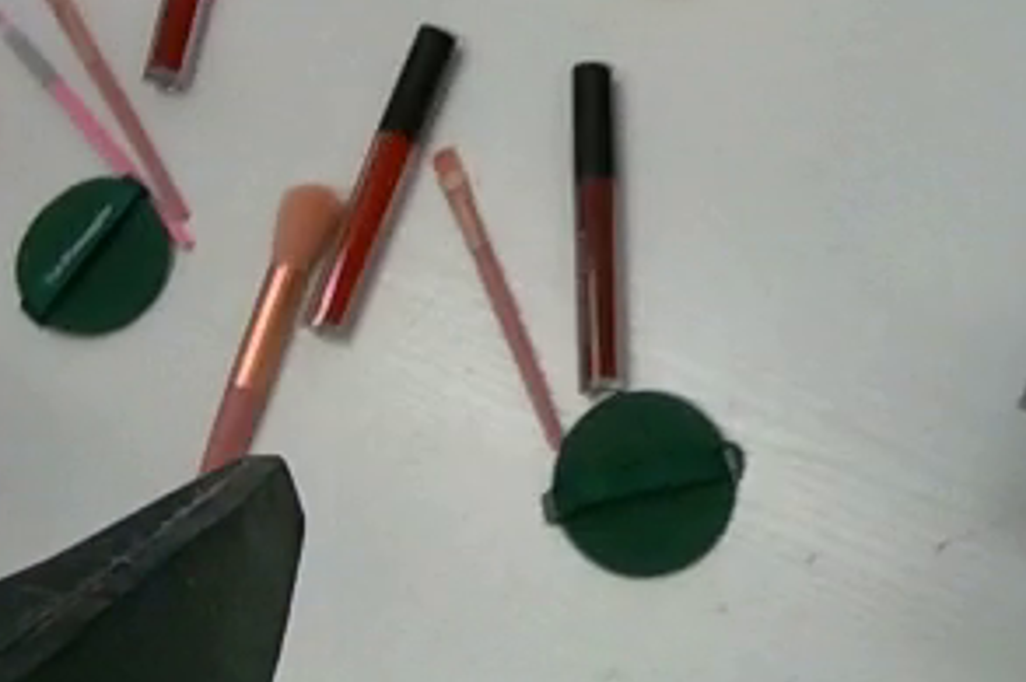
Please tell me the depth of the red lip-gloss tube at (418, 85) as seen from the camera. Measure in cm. It's 43.0 centimeters away.
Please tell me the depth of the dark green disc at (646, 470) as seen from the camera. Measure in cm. It's 39.2 centimeters away.
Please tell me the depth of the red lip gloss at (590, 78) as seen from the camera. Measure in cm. It's 42.2 centimeters away.
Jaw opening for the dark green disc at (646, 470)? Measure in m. I'd estimate 0.052 meters.
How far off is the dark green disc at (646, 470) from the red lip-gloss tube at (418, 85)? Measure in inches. I get 5.5 inches.
